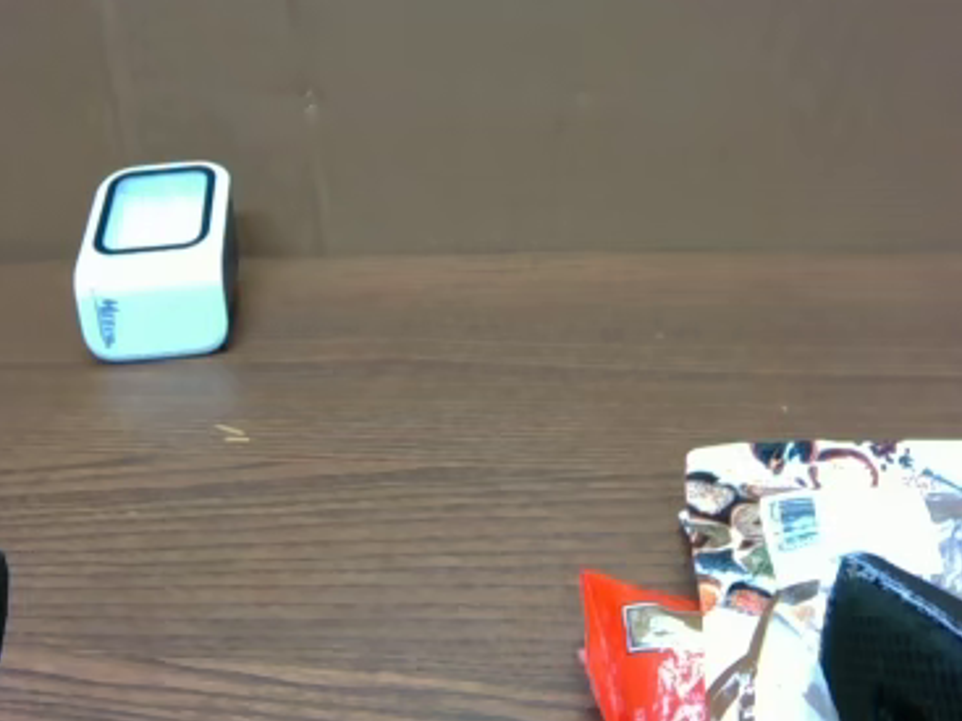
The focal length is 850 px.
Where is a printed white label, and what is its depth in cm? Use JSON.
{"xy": [821, 525], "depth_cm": 27.5}
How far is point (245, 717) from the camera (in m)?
0.295
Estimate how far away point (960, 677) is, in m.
0.072
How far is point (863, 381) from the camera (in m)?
0.450
